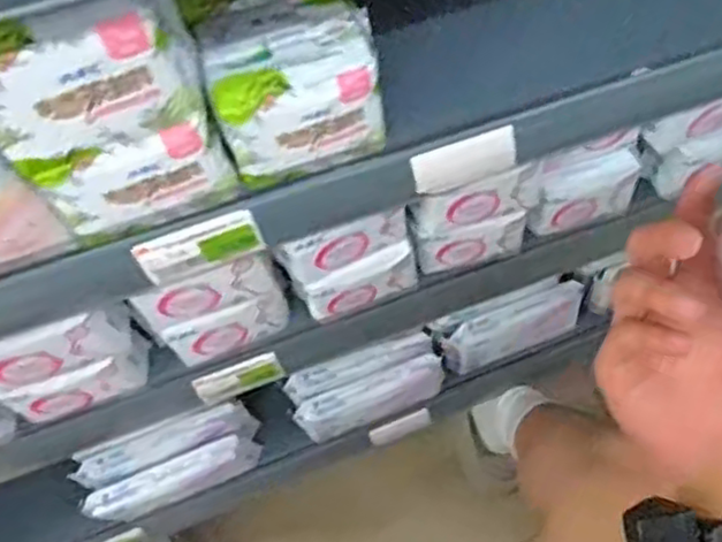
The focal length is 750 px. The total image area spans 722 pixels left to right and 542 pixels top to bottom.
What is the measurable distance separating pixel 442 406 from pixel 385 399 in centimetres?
12.0

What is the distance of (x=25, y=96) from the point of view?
418 millimetres

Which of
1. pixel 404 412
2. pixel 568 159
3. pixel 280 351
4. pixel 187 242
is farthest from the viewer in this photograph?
pixel 404 412

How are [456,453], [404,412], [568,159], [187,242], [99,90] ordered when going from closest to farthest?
[99,90]
[187,242]
[568,159]
[404,412]
[456,453]

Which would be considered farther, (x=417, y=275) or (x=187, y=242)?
(x=417, y=275)

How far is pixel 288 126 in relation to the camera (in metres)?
0.497

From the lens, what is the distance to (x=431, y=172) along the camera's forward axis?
55.8 cm

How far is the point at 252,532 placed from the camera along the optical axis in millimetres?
1078

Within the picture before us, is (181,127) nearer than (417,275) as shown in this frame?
Yes

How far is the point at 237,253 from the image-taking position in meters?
0.570

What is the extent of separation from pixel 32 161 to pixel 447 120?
0.272 meters

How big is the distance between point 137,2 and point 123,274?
0.733 ft

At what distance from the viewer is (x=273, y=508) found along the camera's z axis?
1.085 meters

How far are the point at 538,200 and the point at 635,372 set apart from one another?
13.89 inches

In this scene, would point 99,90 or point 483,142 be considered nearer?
point 99,90

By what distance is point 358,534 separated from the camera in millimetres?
1074

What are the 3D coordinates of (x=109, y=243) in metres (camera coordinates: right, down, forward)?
(-0.162, -0.018, 0.536)

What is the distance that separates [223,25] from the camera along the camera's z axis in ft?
1.662

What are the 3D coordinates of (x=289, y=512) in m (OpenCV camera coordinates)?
(-0.094, 0.339, 1.082)

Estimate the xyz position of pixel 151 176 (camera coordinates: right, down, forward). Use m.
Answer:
(-0.125, -0.058, 0.491)

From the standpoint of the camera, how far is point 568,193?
71.4 cm

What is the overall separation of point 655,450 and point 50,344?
1.517 ft
